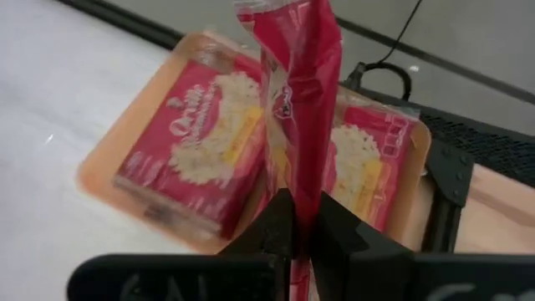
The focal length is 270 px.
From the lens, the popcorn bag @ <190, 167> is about 21.8 cm away.
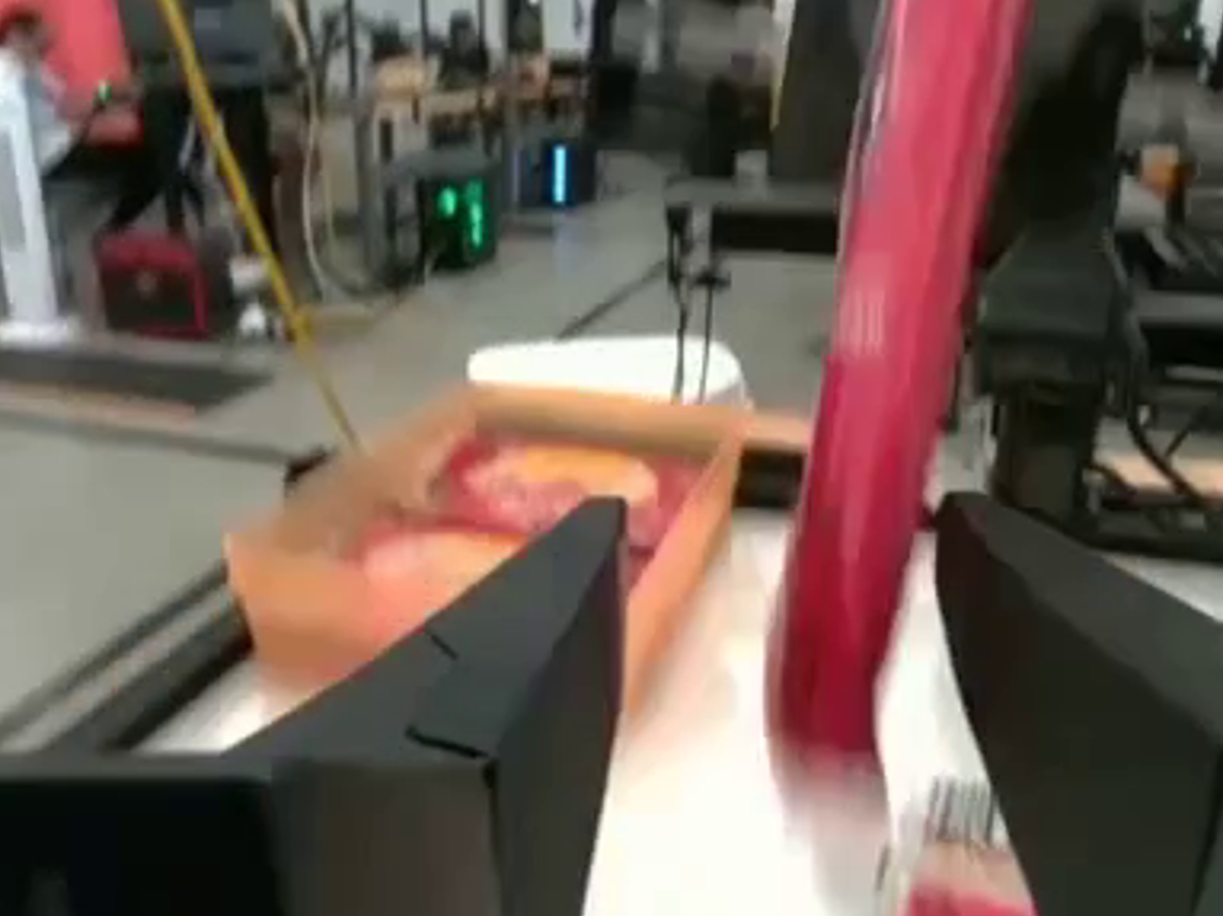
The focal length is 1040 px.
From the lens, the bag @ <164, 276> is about 384.3 cm away.
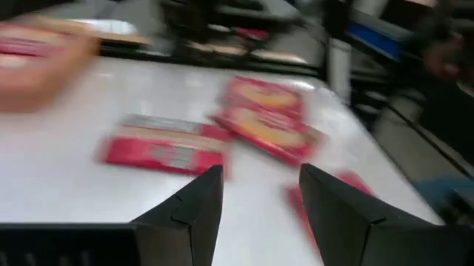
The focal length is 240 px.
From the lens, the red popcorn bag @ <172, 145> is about 31.6 cm away.
